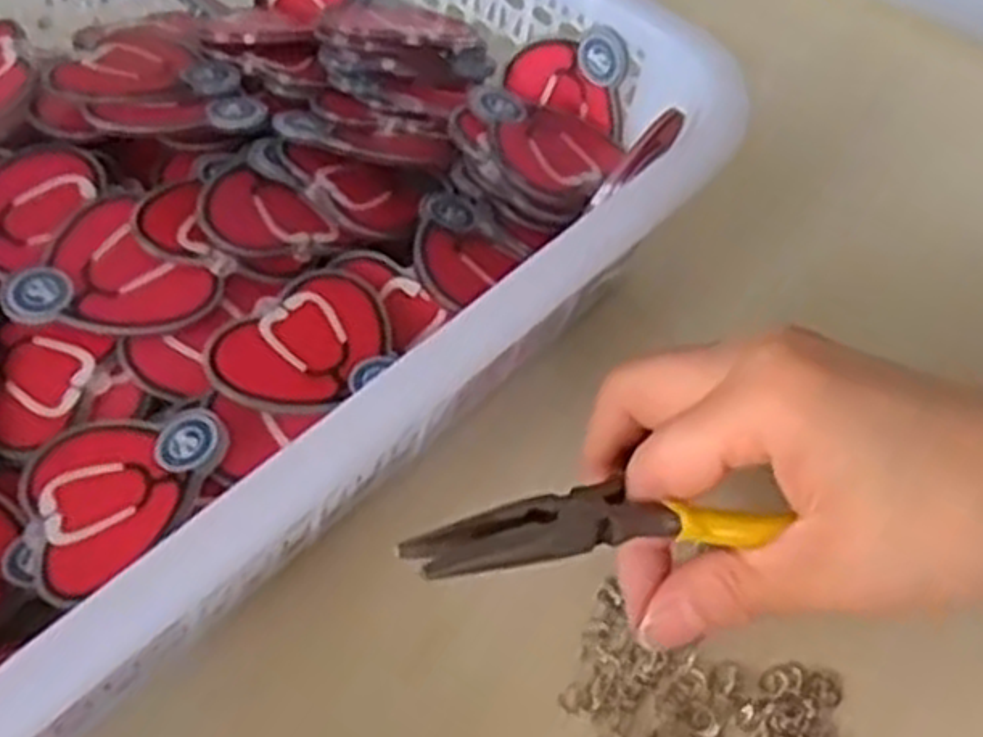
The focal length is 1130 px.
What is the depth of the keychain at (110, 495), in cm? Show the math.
Opposite edges: (21, 570), (211, 411)
Real size ≈ 6.4 cm
Apparent size = √((211 − 21)² + (570 − 411)²) = 248 px
Depth = focal length × real size ÷ apparent size = 1130 × 6.4 ÷ 248 = 29.2 cm
